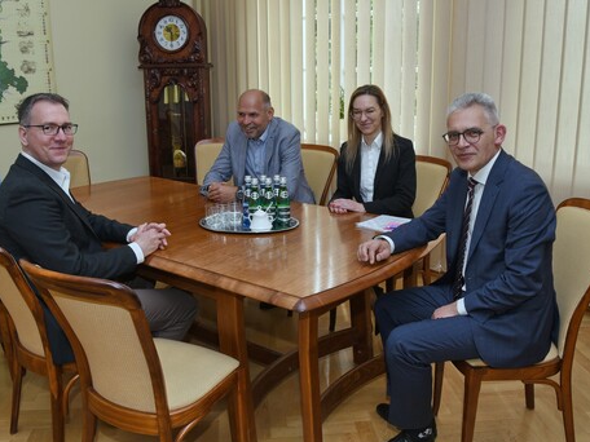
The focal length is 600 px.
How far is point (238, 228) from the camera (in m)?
2.37
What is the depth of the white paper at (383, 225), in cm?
235.0
